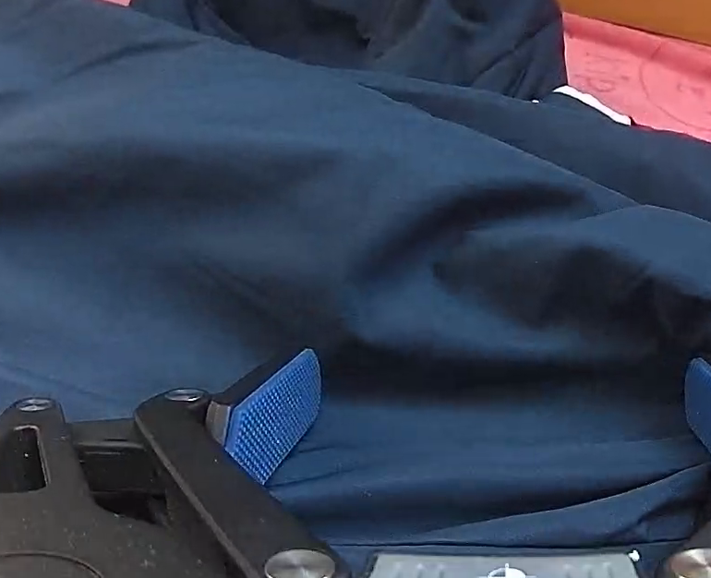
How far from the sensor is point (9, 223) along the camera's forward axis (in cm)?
16.0

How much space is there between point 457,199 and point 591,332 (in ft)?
0.132

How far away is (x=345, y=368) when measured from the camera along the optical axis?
14.4cm

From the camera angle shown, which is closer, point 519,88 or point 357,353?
point 357,353

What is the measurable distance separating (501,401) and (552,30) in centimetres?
15.2

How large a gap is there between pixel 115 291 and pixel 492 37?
0.147 metres

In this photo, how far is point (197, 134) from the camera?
15.5 cm

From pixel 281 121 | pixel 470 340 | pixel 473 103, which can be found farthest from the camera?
pixel 473 103

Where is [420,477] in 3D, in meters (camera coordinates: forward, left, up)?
(0.126, -0.011, -0.035)

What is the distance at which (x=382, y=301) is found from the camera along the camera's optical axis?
14.4 cm

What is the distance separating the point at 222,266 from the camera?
15.0 cm

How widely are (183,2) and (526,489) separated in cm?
22.6

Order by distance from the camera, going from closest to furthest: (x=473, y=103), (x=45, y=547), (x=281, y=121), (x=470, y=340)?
(x=45, y=547) → (x=470, y=340) → (x=281, y=121) → (x=473, y=103)

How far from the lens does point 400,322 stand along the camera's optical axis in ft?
0.462

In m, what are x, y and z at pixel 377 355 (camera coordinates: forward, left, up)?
(0.141, -0.004, -0.013)

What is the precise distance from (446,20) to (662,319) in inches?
5.35

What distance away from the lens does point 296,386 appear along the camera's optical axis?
131 mm

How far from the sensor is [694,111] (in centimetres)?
28.0

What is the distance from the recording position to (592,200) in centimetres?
14.4

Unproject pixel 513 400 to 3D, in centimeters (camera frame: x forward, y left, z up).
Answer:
(13.7, -3.1, -2.3)

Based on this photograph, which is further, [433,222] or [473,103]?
[473,103]

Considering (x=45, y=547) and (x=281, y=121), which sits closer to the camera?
(x=45, y=547)

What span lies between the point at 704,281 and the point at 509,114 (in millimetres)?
90
